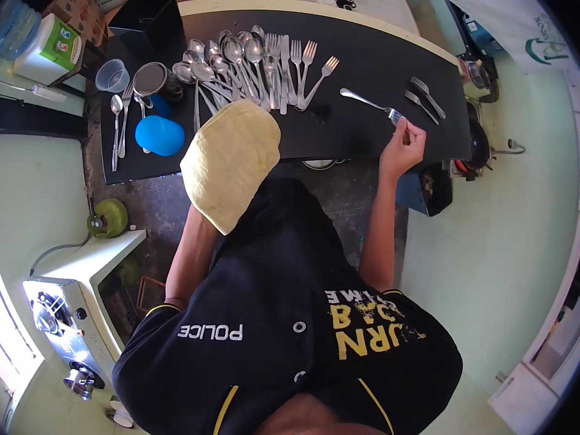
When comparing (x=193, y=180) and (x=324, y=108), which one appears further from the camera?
(x=324, y=108)

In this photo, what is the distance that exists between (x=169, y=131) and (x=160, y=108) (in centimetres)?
5.1

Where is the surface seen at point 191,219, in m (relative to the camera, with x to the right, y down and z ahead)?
(-0.168, 0.003, 0.355)

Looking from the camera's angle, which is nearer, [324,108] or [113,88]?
[113,88]

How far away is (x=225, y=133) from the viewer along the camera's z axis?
32.5 cm

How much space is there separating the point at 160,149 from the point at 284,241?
0.276 m

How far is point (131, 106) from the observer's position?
336 millimetres

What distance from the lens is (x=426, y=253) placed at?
166.4cm

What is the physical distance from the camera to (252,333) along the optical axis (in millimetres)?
203

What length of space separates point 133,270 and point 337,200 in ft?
5.371

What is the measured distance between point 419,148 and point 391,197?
0.120m

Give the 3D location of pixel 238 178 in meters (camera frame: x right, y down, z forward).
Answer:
(-0.087, -0.066, 0.364)

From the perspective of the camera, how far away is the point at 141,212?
131.5cm

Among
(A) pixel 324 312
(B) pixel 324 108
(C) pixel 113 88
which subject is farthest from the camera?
(B) pixel 324 108

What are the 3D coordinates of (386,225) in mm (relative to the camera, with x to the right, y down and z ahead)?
(201, 16, 435)

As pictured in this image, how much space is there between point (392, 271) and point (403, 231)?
1.726m

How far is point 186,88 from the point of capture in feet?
1.177

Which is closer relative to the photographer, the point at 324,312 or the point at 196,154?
the point at 324,312

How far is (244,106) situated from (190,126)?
0.435 ft

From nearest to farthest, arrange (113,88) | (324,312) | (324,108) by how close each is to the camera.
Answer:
(324,312) → (113,88) → (324,108)

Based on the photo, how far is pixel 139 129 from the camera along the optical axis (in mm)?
282

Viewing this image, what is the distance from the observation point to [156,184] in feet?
4.367

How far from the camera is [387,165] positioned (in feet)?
1.378
